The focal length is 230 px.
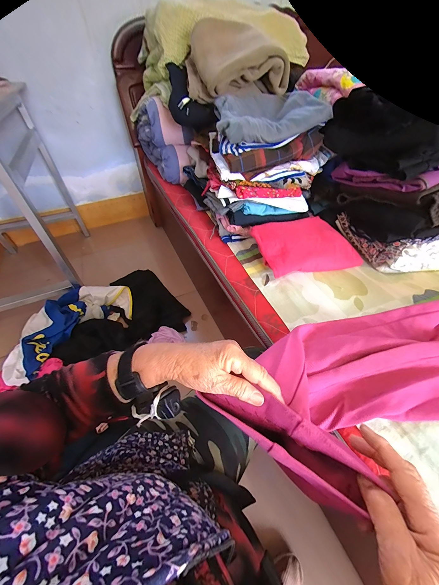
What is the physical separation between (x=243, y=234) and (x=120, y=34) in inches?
45.37

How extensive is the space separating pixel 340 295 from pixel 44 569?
1.844ft

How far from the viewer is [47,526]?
0.434ft

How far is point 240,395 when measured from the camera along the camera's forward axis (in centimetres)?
25.9

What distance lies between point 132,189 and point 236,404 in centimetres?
169.4

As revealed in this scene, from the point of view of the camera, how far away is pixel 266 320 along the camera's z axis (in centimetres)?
49.2

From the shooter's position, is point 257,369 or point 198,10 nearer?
point 257,369

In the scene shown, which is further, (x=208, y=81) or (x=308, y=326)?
(x=208, y=81)

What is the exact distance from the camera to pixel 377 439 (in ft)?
0.753

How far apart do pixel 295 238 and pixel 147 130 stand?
0.752 m

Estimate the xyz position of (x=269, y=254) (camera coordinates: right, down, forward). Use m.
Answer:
(0.123, -0.092, 0.554)

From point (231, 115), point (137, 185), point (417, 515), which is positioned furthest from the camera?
point (137, 185)

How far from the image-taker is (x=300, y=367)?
33.1cm

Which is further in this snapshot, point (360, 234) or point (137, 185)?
point (137, 185)

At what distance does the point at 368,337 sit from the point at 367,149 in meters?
0.436

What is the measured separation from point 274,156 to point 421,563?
716 mm

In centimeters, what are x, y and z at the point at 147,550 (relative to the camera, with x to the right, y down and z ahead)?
(-4.5, 16.2, 14.2)

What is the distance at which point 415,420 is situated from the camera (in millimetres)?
339

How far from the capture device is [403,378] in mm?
369

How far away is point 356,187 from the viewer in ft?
1.998

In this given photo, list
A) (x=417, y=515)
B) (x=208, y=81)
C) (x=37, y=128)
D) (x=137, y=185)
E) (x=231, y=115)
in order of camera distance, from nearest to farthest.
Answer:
(x=417, y=515) < (x=231, y=115) < (x=208, y=81) < (x=37, y=128) < (x=137, y=185)

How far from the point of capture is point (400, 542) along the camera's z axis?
178 mm

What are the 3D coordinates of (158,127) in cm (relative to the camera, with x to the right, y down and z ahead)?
(-22.8, -61.5, 84.2)
